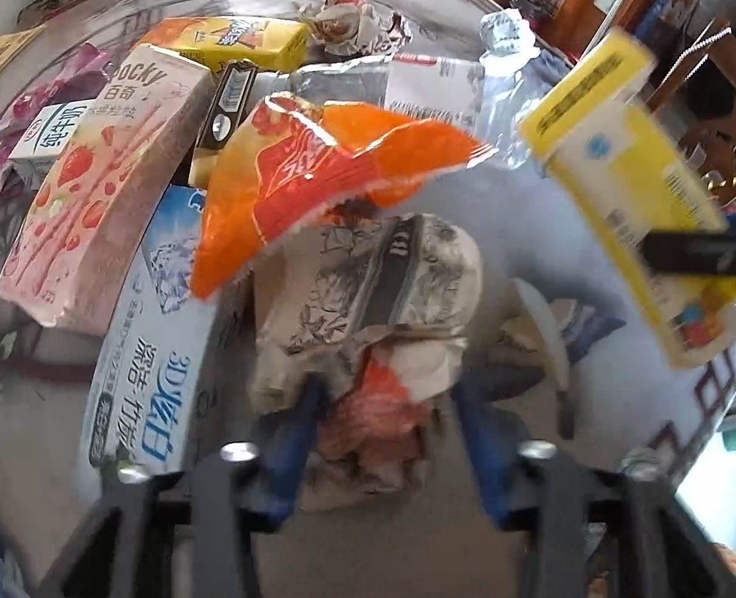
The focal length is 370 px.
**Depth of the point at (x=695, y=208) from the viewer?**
11.5cm

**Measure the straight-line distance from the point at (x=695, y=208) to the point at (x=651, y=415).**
13.7cm

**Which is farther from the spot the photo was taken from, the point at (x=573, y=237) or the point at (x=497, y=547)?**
the point at (x=573, y=237)

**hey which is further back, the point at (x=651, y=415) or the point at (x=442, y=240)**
the point at (x=651, y=415)

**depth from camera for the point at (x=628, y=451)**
16.6cm

